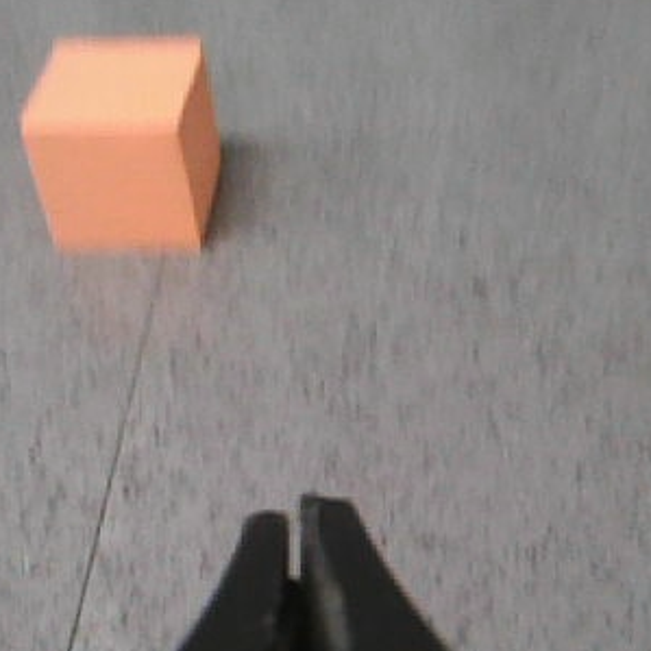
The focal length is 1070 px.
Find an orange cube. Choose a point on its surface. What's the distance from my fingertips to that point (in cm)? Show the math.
Where the fingertips would meet: at (310, 586), depth ≈ 11.7 cm
Orange cube: at (123, 144), depth ≈ 39.7 cm
Forward = object depth − fingertip depth = 39.7 − 11.7 = 28.0 cm
Right of the fingertips ≈ -6.2 cm
Down from the fingertips ≈ -8.7 cm
Total distance = √(forward² + right² + down²) = √(28.0² + (-6.2)² + (-8.7)²) = 30.0 cm
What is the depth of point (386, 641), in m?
0.085
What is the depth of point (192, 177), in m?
0.413
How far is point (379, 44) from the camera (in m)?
0.534
